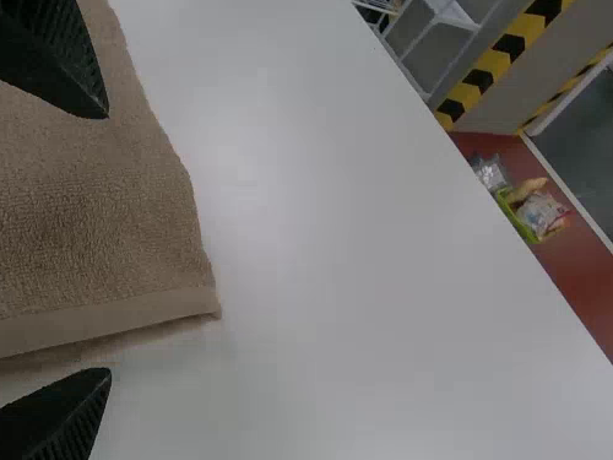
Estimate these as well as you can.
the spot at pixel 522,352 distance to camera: 15 in
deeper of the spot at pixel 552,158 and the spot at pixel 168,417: the spot at pixel 552,158
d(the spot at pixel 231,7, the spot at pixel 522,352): 16 in
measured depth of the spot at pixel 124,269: 10 in
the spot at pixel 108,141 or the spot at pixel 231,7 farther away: the spot at pixel 231,7
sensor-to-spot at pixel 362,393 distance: 11 in
